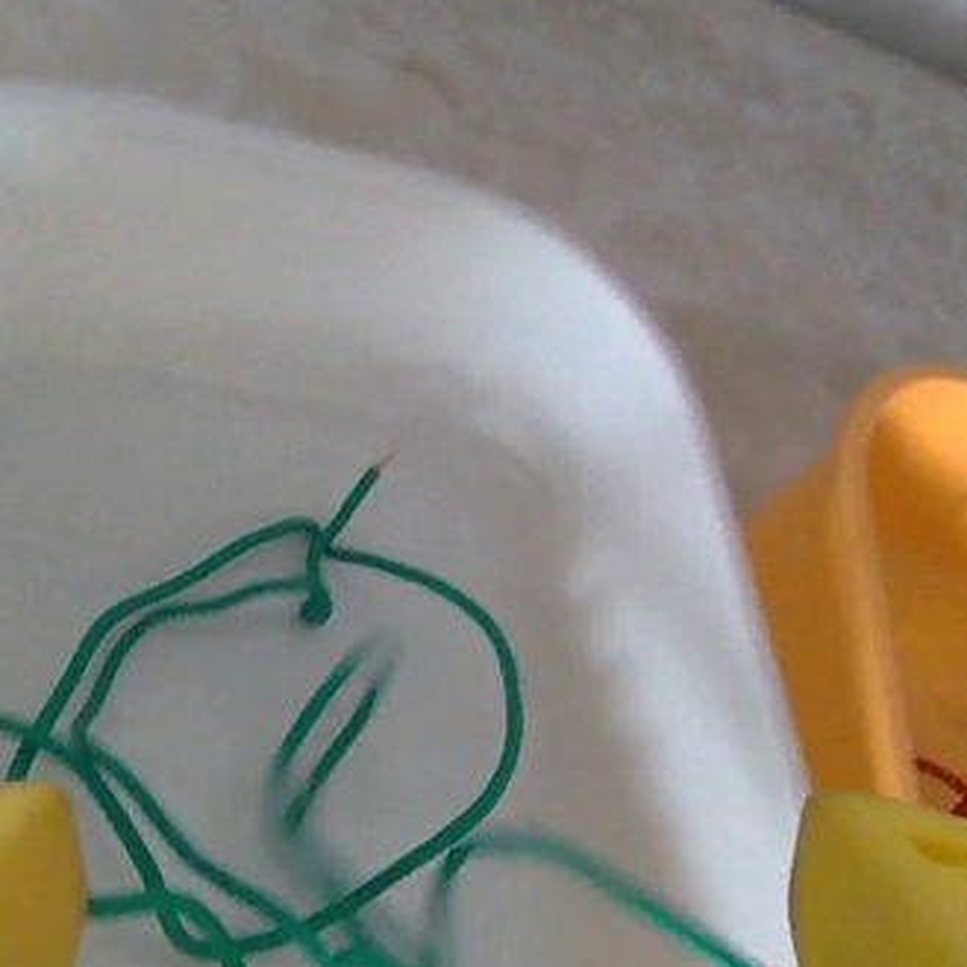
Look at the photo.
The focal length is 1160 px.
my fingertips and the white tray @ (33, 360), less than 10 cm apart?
no
